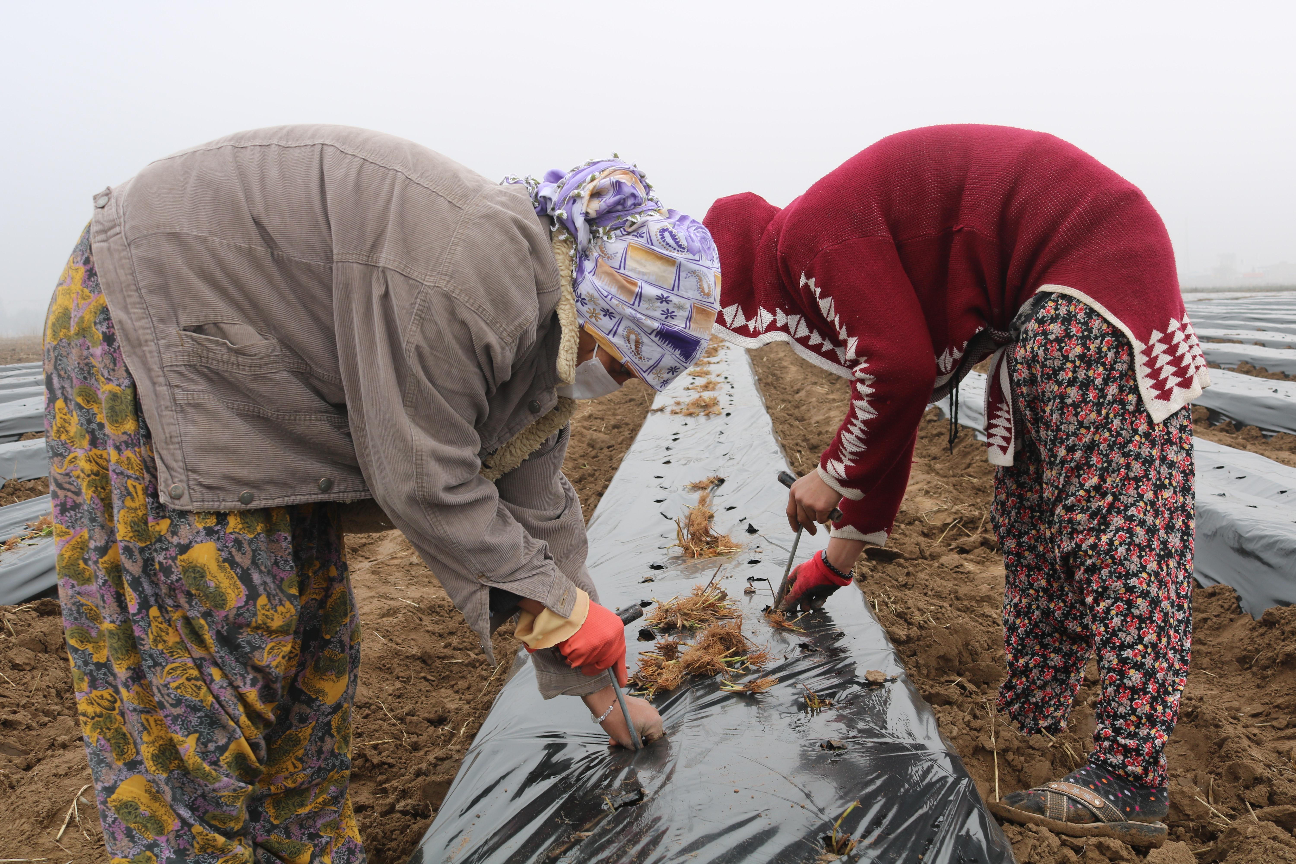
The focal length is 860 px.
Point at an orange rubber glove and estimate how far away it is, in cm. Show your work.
Location: (597, 644)
Endpoints: (595, 674), (600, 606)
Span in the image = √((600 − 595)² + (674 − 606)²) = 68 px
Actual span ≈ 9.5 cm
Distance = focal length × actual span / span in the image = 860 × 9.5 / 68 = 120.1 cm
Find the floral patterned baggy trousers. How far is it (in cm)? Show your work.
Location: (1093, 543)
Endpoints: (1073, 298), (1116, 772)
Span in the image = √((1116 − 1073)² + (772 − 298)²) = 476 px
Actual span ≈ 72.4 cm
Distance = focal length × actual span / span in the image = 860 × 72.4 / 476 = 130.8 cm
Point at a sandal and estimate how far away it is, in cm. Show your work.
Location: (1076, 814)
Endpoints: (991, 802), (1165, 833)
Span in the image = √((1165 − 991)² + (833 − 802)²) = 177 px
Actual span ≈ 26.6 cm
Distance = focal length × actual span / span in the image = 860 × 26.6 / 177 = 129.2 cm
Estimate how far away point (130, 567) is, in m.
1.008
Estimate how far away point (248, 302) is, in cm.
100.6
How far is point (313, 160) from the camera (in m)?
1.014
